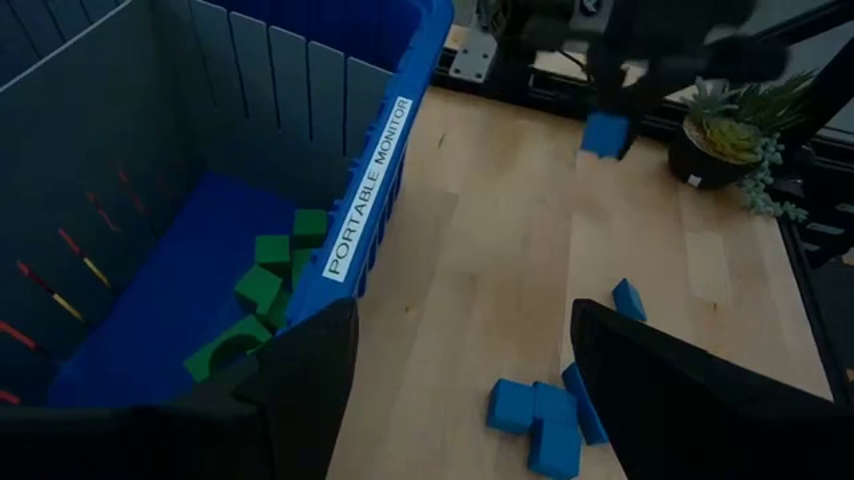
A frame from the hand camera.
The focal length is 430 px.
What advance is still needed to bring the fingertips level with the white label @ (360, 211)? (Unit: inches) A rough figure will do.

Around 4 in to go.

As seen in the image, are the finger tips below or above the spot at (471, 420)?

The finger tips appear above the spot at (471, 420) in the image.

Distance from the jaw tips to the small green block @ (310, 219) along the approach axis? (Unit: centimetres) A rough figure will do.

30 cm ahead.

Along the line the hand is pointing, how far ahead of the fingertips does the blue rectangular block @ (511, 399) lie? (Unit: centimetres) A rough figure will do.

17 cm more.

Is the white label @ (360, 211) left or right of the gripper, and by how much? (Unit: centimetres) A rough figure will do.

Roughly 4 cm left.

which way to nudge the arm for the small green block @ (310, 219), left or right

Left, that's it.

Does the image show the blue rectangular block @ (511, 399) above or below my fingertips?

The blue rectangular block @ (511, 399) appears below the fingertips in the image.

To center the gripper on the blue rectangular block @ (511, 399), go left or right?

For the blue rectangular block @ (511, 399), it's right.

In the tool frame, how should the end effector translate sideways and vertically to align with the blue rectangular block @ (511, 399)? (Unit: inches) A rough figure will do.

You'd move 2 in right and 7 in down.

